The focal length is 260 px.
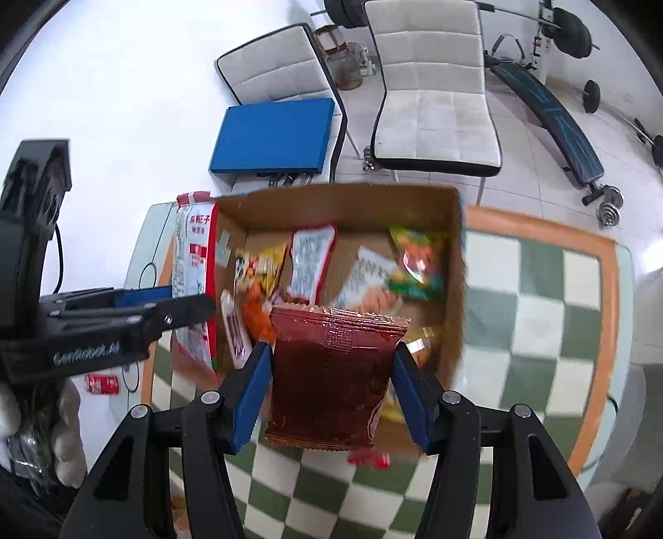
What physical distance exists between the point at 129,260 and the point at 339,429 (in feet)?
2.56

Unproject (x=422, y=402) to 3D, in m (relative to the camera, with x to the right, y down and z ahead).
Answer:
(0.030, 0.041, 0.076)

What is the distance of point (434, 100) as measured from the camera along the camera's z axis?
0.66 m

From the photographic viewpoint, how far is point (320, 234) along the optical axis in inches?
14.37

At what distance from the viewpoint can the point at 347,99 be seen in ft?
4.49

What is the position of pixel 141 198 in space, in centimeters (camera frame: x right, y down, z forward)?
(-57.3, -24.9, 58.0)

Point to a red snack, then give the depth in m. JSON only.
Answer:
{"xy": [369, 459], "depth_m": 0.288}

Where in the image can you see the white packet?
(193, 265)

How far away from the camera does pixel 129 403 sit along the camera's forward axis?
19.25 inches

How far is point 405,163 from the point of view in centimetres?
66.4

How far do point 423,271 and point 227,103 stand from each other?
1000mm

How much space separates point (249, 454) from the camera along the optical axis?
1.139ft

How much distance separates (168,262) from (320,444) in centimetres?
57.2

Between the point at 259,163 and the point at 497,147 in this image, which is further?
the point at 259,163

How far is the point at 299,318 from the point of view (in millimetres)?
111

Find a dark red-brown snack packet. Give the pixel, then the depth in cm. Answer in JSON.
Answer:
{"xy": [332, 373], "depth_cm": 11.2}

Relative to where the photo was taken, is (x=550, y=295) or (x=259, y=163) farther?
(x=259, y=163)

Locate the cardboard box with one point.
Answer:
(454,290)

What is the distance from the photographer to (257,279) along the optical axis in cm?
35.3

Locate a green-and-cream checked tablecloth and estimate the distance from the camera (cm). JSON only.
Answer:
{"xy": [539, 332], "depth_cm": 25.4}

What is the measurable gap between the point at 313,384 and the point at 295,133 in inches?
32.46
